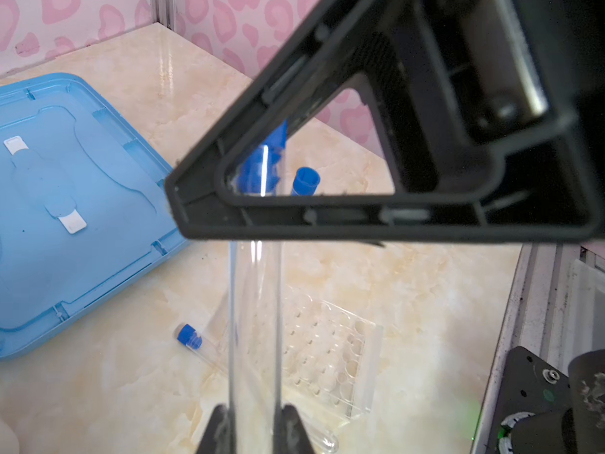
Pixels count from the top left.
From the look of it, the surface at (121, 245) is 0.320 m from the camera.
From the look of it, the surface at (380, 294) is 0.383 m from the camera.
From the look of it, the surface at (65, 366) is 0.249 m from the camera.
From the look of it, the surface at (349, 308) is 0.361 m from the camera.
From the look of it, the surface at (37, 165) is 0.344 m from the camera.
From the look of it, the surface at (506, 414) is 0.332 m from the camera.
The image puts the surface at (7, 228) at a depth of 0.294 m.
